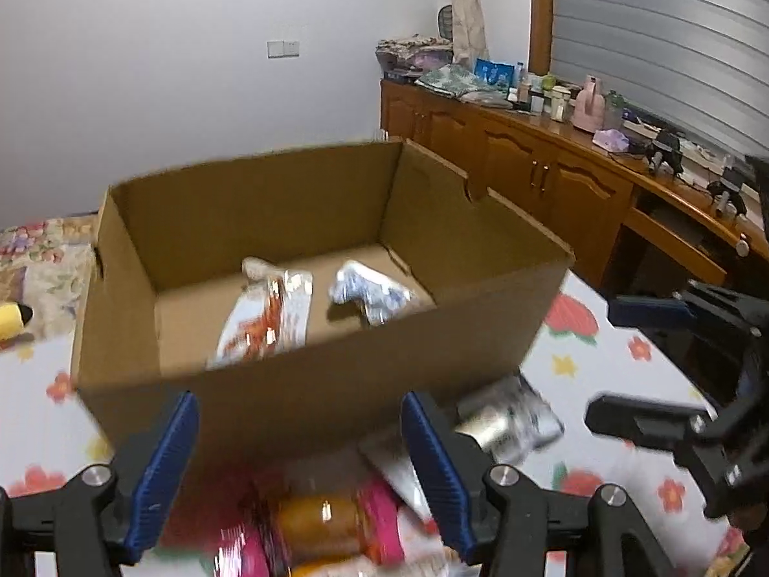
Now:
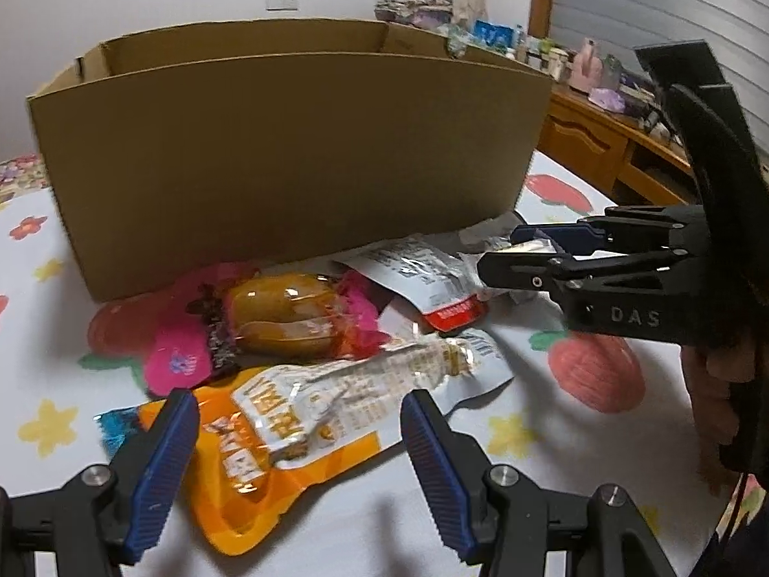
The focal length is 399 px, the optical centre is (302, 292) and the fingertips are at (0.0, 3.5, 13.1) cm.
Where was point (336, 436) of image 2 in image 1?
out of view
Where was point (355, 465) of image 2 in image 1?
out of view
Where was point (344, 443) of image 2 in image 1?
out of view
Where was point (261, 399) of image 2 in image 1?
out of view
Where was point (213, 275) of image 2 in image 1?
[256, 476]
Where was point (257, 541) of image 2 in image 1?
out of view
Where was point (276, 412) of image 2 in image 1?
out of view
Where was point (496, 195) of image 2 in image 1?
[508, 363]
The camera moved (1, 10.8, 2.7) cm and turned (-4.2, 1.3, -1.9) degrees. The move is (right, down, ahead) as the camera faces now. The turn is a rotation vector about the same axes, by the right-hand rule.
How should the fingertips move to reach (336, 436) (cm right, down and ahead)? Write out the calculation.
Same point in image 1: out of view, so can't triangulate
Estimated depth ≈ 14.4 cm
Right of the camera ≈ 1.3 cm
Down from the camera ≈ 5.5 cm
From the fingertips = (right, down, depth) - fingertips = (1.3, 5.5, 14.4) - (0.0, 3.5, 13.1) = (1.3, 2.0, 1.3) cm
Is that point where the fingertips would close? no
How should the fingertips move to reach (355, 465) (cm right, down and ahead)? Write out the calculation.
Same point in image 1: out of view, so can't triangulate
Estimated depth ≈ 13.9 cm
Right of the camera ≈ 2.0 cm
Down from the camera ≈ 6.5 cm
From the fingertips = (right, down, depth) - fingertips = (2.0, 6.5, 13.9) - (0.0, 3.5, 13.1) = (2.0, 3.0, 0.8) cm
Is that point where the fingertips would close? no
